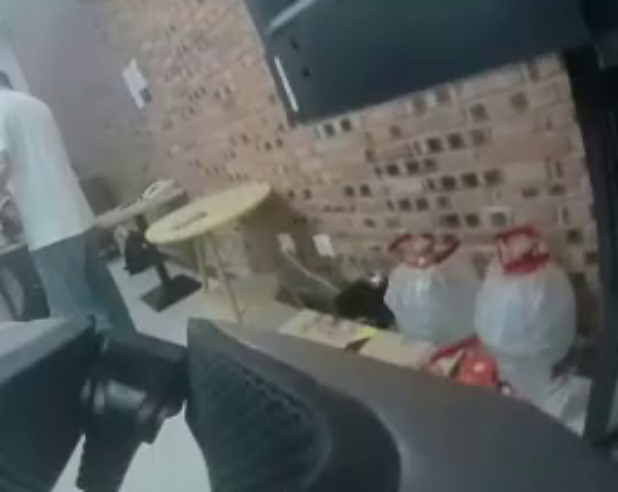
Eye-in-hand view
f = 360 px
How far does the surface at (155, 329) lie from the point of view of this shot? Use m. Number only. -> 2.19
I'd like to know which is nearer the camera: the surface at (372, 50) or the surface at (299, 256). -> surface at (372, 50)
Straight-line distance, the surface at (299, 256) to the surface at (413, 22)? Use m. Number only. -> 1.56
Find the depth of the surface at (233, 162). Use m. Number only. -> 1.78
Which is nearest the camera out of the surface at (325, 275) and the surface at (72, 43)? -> surface at (325, 275)
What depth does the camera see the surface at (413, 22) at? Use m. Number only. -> 0.26
